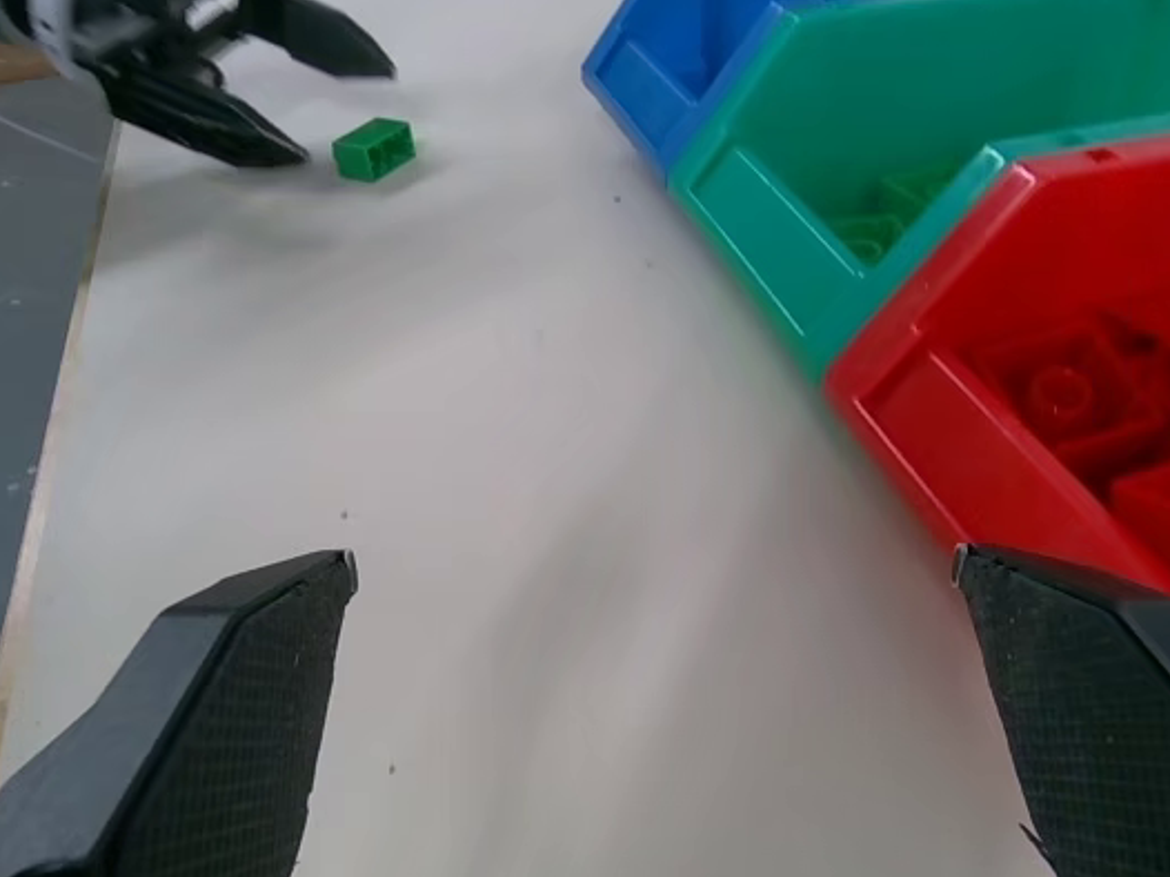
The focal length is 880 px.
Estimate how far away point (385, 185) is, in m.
0.369
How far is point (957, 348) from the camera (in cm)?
20.4
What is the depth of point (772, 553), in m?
0.220
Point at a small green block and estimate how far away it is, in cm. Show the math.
Location: (379, 145)
Endpoints: (338, 170), (410, 130)
Span in the image = √((410 - 338)² + (170 - 130)²) = 82 px
True span ≈ 3.6 cm
Depth = focal length · true span / span in the image = 880 · 3.6 / 82 = 38.6 cm
